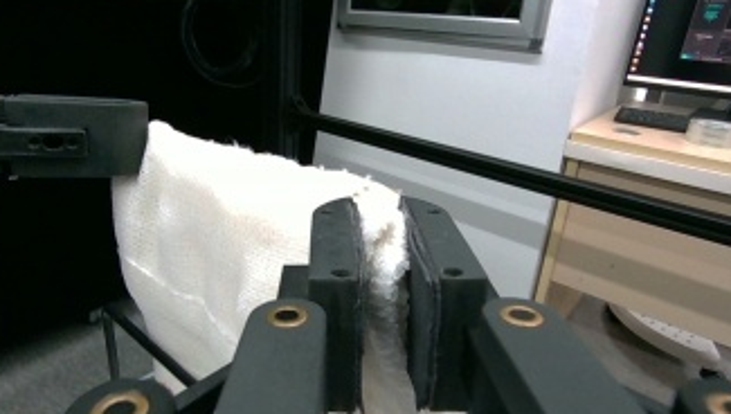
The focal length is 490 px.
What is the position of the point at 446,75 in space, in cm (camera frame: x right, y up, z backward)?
(21.9, 35.9, -135.0)

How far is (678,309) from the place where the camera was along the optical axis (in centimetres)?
120.0

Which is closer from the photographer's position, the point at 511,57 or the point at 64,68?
the point at 64,68

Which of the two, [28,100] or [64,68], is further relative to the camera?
[64,68]

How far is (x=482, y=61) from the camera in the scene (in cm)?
128.0

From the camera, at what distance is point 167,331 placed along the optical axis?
0.171 meters

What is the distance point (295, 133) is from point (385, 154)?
1.023 feet

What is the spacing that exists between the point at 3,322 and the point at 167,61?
2.749ft

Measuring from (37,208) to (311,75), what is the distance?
32.34 inches

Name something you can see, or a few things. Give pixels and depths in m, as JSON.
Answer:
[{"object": "cloth", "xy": [219, 241], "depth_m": 0.145}]

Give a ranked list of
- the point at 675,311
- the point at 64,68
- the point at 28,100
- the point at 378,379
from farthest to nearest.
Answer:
the point at 675,311
the point at 64,68
the point at 28,100
the point at 378,379

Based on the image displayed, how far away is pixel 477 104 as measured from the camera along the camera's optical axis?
51.80 inches

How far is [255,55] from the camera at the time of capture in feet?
4.554

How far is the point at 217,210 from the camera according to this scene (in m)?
0.142

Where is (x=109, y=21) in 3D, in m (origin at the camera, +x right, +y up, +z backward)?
(-0.609, 0.441, -1.118)

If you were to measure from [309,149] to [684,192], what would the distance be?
3.117ft

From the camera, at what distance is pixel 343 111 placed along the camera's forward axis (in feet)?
5.249

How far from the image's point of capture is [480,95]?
4.283 ft
